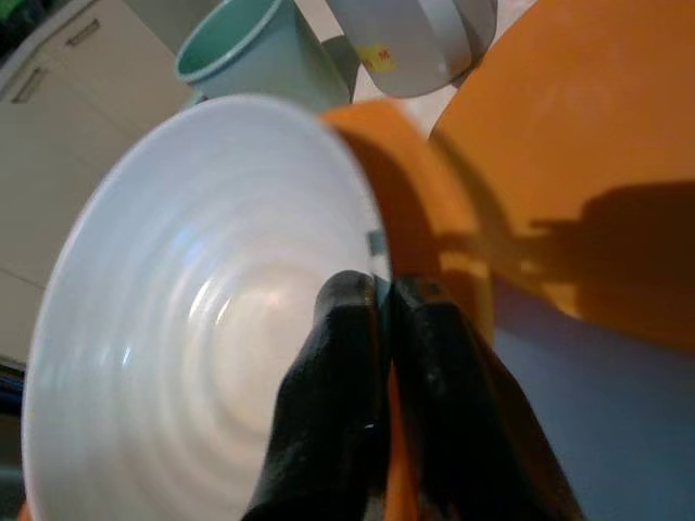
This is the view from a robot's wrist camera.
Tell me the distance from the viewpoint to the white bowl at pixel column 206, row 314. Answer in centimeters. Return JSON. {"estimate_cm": 18.4}
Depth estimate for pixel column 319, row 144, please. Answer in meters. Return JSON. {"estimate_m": 0.116}
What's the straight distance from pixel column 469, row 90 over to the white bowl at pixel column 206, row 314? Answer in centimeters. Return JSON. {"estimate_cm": 15.7}
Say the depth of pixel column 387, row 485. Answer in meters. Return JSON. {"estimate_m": 0.070}
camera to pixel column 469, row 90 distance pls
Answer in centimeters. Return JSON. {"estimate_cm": 20.5}
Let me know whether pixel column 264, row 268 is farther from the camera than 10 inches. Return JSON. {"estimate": false}
